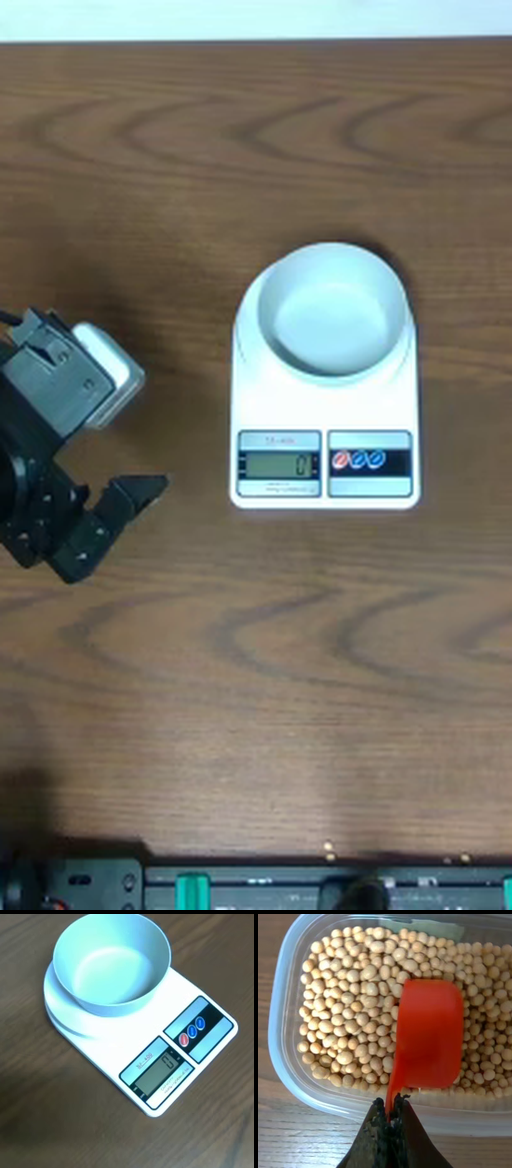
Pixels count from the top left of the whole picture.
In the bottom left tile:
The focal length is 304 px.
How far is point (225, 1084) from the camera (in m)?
0.34
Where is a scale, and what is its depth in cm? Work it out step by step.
Pixel: (126, 1044)
Edges: (61, 935), (204, 1069)
Size in pixels = √((204 - 61)² + (1069 - 935)²) = 196 px
Actual size ≈ 21.0 cm
Distance from the camera = focal length × actual size / size in pixels = 304 × 21.0 / 196 = 32.6 cm
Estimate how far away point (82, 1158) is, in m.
0.32
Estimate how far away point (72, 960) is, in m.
0.34
